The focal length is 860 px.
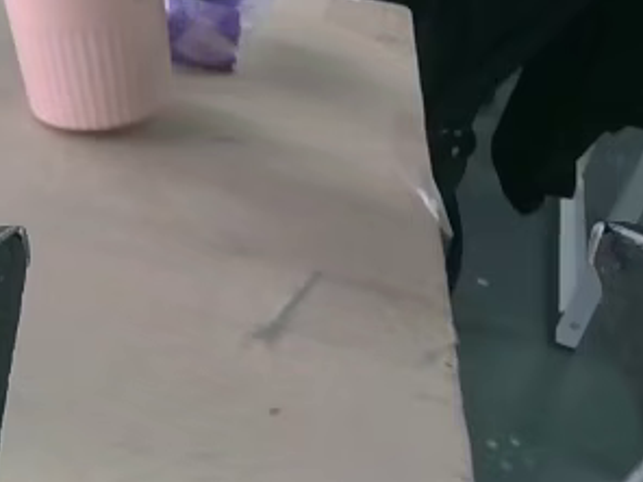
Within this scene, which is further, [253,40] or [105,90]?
[253,40]

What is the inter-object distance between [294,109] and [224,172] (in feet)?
0.293

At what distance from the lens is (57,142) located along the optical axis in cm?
40.4

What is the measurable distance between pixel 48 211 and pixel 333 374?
0.141 m

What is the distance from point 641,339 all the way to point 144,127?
1.199 feet

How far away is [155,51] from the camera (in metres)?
0.404

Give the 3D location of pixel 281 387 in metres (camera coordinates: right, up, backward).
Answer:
(-0.014, -0.051, -0.299)

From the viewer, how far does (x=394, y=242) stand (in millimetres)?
394

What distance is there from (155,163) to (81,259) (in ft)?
0.289

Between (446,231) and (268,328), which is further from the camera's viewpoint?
(446,231)

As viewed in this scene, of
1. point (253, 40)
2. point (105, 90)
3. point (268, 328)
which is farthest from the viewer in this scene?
point (253, 40)

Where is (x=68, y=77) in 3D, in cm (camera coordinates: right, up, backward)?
(-12.0, 7.8, -39.3)

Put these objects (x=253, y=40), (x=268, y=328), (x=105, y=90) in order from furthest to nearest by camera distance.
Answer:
1. (x=253, y=40)
2. (x=105, y=90)
3. (x=268, y=328)

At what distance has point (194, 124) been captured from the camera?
1.468ft

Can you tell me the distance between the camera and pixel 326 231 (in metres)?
0.390

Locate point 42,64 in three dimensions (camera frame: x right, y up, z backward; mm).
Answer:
(-132, 84, -391)

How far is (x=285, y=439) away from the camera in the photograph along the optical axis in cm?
27.9

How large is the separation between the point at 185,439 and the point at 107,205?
0.449ft

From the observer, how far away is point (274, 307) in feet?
1.103

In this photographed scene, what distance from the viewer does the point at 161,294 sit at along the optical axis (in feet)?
1.072

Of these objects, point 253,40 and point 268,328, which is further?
point 253,40

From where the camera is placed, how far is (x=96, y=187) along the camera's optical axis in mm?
379
